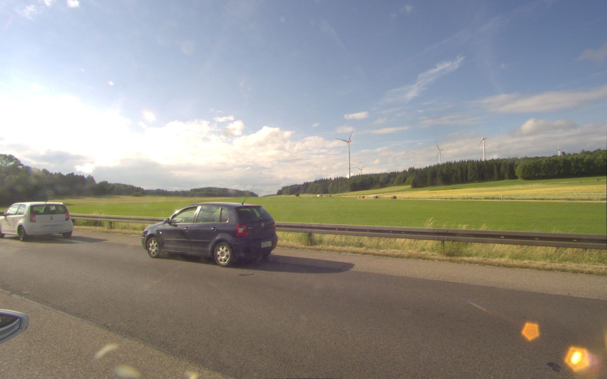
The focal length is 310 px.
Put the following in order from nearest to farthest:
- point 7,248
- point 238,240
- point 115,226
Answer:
point 238,240 → point 7,248 → point 115,226

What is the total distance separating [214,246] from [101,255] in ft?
12.4

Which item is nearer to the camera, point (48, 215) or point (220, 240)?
point (220, 240)

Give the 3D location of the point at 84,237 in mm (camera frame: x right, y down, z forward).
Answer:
(-9118, 1674, 12913)

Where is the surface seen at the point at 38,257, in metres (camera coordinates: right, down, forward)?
(-7.09, 1.59, 8.29)

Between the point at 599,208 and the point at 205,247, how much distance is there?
65748 mm

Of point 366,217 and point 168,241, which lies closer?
point 168,241

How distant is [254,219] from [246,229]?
306mm

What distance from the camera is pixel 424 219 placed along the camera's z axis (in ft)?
130

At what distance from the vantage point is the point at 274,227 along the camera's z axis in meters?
7.70

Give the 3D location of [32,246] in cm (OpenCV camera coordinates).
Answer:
(-916, 165, 1048)

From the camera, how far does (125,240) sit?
1182cm

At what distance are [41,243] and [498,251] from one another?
16.1 meters

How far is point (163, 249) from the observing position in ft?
26.3

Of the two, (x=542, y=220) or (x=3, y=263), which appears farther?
(x=542, y=220)

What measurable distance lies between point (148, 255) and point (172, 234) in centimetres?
134

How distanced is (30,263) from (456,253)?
34.4ft

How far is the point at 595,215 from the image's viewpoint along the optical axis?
38732 millimetres

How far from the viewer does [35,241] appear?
11.6 metres

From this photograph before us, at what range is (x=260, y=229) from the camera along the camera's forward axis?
23.8ft

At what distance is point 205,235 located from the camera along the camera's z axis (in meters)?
7.26

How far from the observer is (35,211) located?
39.3ft

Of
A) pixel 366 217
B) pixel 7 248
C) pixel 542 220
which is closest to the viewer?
pixel 7 248
